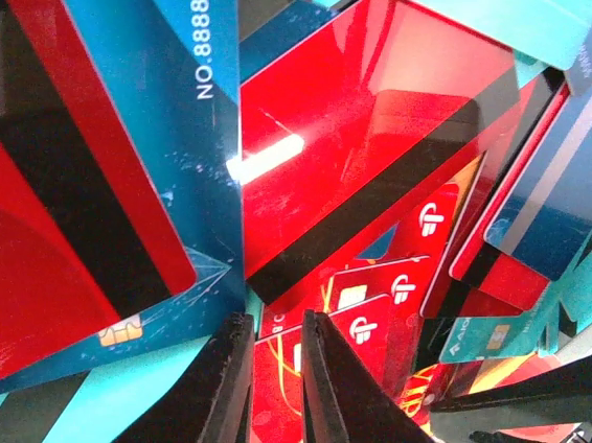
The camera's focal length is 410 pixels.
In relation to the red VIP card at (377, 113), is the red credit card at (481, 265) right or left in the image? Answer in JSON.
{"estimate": "right"}
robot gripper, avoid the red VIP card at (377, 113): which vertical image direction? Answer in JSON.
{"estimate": "down"}
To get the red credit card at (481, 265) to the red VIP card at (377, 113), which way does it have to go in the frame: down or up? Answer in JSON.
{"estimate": "up"}
